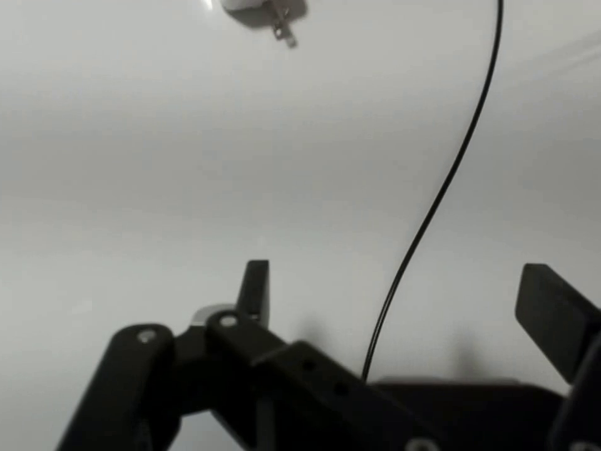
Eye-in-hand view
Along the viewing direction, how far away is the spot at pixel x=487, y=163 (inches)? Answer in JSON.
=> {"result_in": 13.2}
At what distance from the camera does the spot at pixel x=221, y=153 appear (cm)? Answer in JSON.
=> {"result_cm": 26.6}
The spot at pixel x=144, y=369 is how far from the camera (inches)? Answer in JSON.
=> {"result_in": 3.8}
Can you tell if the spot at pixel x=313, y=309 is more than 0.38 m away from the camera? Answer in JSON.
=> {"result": false}
